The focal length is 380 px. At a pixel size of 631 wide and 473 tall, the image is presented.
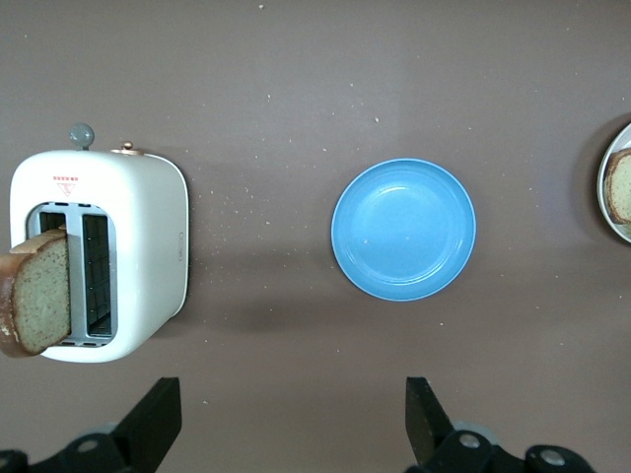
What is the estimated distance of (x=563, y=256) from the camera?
0.56 m

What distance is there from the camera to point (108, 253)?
413 mm

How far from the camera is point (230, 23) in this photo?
495mm

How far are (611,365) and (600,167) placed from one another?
1.021 ft

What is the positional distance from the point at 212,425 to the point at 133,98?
495 mm

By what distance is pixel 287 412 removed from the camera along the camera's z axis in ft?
1.95

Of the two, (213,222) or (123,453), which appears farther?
(213,222)

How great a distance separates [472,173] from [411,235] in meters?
0.12

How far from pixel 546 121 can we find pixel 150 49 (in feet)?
1.79

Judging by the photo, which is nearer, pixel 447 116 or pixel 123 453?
pixel 123 453

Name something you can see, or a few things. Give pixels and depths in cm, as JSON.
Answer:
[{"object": "toaster", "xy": [149, 246], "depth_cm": 40.4}]

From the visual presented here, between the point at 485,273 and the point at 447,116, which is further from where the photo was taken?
the point at 485,273

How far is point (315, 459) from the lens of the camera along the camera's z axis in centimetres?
60.8

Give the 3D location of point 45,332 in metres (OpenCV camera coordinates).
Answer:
(-0.259, 0.087, 0.360)

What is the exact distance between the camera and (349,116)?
51.9 cm

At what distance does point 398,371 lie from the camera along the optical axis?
585 millimetres

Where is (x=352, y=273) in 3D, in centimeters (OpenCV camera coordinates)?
(4.7, 4.6, 53.8)

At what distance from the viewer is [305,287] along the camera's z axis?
1.833ft
